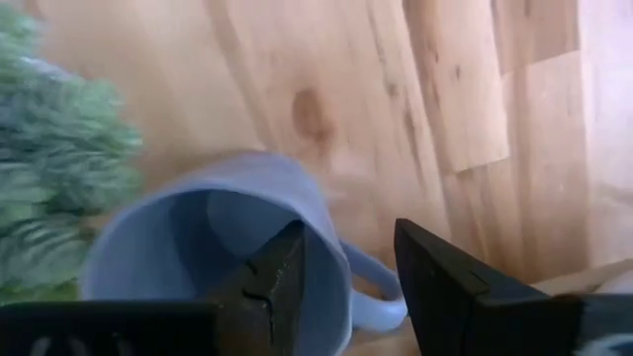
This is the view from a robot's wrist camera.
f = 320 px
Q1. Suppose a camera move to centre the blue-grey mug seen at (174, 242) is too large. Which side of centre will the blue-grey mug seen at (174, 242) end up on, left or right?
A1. Right

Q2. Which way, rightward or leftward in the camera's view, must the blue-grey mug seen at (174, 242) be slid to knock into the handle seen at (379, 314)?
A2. Rightward

